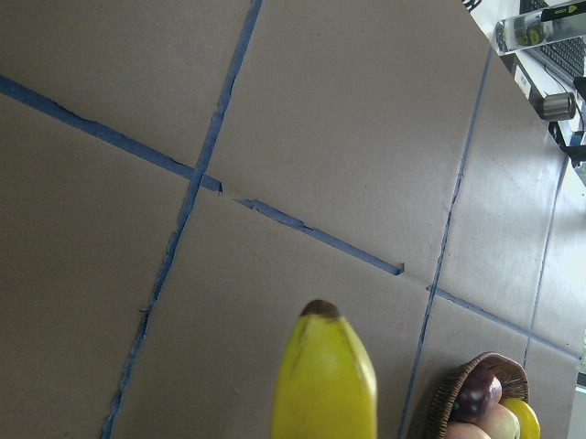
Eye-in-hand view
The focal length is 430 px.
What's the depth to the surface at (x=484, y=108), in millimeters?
667 millimeters from the camera.

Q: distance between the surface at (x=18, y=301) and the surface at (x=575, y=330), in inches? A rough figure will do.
I get 47 inches.

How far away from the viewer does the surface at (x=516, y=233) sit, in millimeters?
It's 776 millimeters away.

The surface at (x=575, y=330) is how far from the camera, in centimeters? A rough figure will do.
About 105 centimeters.

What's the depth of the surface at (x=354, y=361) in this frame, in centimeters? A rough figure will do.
I'd estimate 20 centimeters.

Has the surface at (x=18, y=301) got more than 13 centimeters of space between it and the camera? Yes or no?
Yes.

